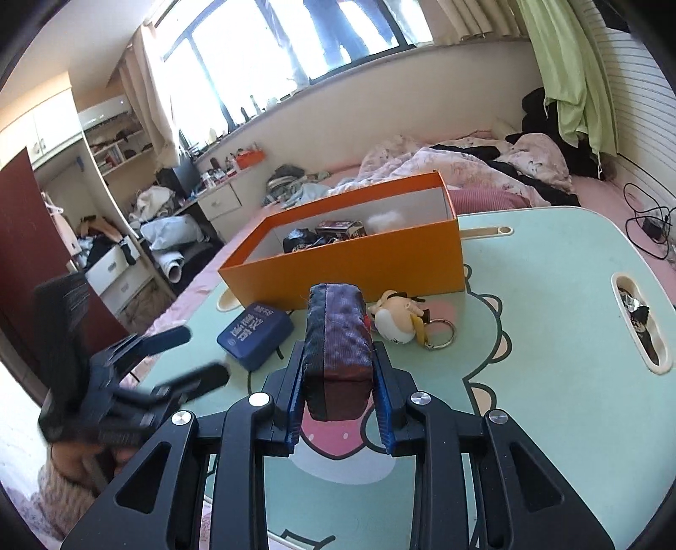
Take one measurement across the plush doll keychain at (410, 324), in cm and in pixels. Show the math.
Actual span ≈ 2.8 cm
Edge pixels: (399, 343), (421, 308)
Apparent span = √((421 - 399)² + (343 - 308)²) = 41 px
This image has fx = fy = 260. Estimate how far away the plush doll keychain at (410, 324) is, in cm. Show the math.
Depth = focal length · actual span / apparent span = 260 · 2.8 / 41 = 17.8 cm
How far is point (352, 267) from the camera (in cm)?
20.6
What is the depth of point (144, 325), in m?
1.54
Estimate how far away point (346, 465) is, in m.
0.12
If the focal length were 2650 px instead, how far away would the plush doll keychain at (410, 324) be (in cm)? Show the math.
Depth = focal length · actual span / apparent span = 2650 · 2.8 / 41 = 181.0 cm
